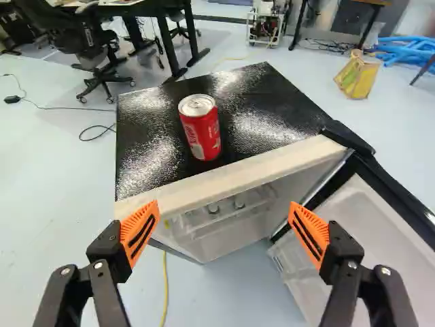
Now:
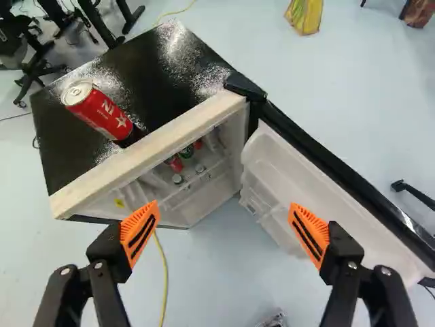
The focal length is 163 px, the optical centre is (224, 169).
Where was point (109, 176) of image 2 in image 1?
[188, 196]
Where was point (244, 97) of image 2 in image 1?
[346, 148]
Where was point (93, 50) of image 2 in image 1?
[158, 73]
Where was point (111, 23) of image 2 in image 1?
[179, 56]
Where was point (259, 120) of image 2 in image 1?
[355, 175]
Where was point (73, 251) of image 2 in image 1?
[78, 251]
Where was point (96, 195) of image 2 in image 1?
[167, 215]
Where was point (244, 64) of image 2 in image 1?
hidden
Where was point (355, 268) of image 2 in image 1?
on the gripper
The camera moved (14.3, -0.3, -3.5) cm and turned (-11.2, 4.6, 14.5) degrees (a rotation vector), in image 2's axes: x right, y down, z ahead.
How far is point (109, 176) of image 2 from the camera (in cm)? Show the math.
Same point in image 1: (188, 196)
Lens distortion: small
Corrected for the turn = (188, 196) rotated by (11.2, -4.6, -14.5) degrees = (179, 174)
Parallax in x = 179 - 109 = 70 px
Pixels from centre = 179 - 224 = -45 px
Depth = (focal length * move right - pixels from centre * move ahead) / parallax = (163 * 14.3 - (-45) * (-3.5)) / 70 = (2330.9 - 157.5) / 70 = 2173.4 / 70 = 31.0 cm
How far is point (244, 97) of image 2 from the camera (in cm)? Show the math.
Same point in image 1: (346, 148)
Lens distortion: small
Corrected for the turn = (346, 148) rotated by (11.2, -4.6, -14.5) degrees = (321, 88)
Parallax in x = 321 - 244 = 77 px
Pixels from centre = 321 - 224 = 97 px
Depth = (focal length * move right - pixels from centre * move ahead) / parallax = (163 * 14.3 - 97 * (-3.5)) / 77 = (2330.9 - (-339.5)) / 77 = 2670.4 / 77 = 34.7 cm
